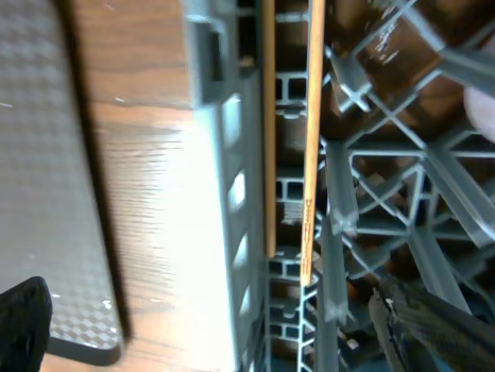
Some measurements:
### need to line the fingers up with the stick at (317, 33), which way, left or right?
right

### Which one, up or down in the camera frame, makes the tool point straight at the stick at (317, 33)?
up

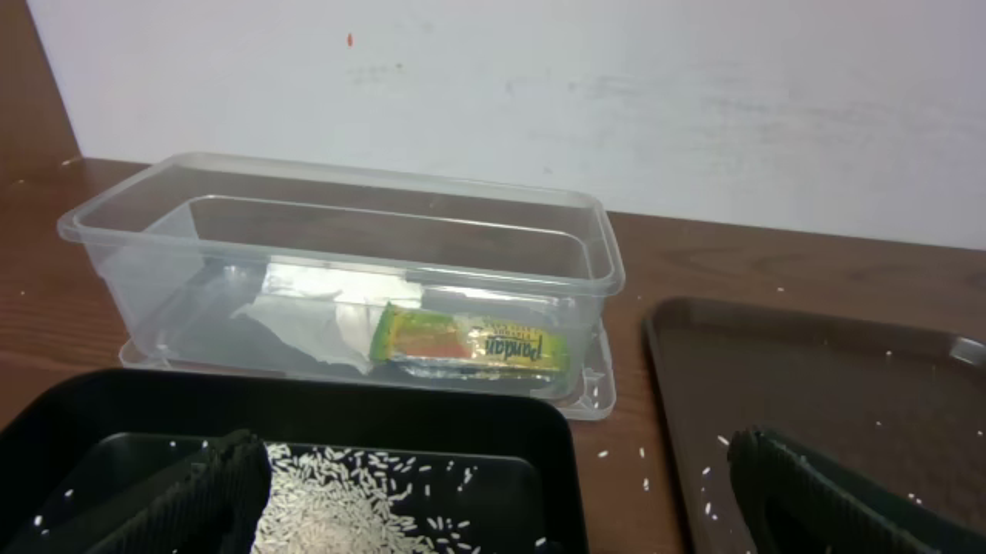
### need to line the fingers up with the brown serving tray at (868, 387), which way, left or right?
right

